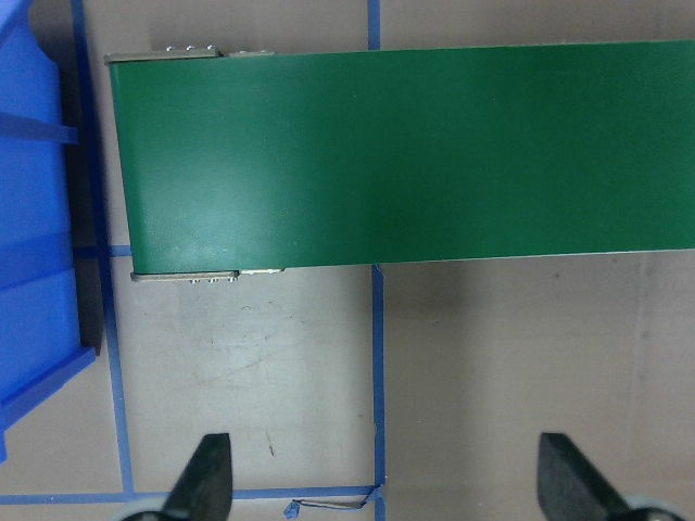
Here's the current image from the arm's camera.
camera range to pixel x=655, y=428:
469 millimetres
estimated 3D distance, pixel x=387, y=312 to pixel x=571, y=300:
164 millimetres
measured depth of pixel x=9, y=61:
335 millimetres
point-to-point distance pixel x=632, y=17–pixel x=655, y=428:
364 millimetres
